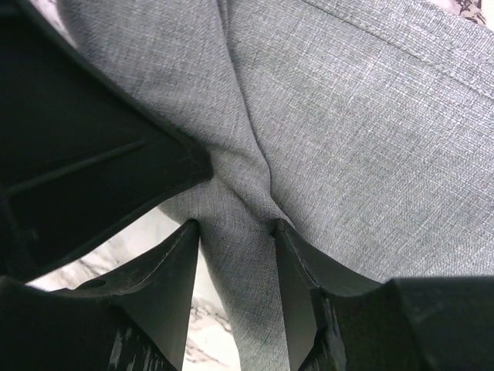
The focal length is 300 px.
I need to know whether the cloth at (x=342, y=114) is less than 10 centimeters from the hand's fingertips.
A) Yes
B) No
A
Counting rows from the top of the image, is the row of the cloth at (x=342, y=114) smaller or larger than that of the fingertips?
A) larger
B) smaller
B
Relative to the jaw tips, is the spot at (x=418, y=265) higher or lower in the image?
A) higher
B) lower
B
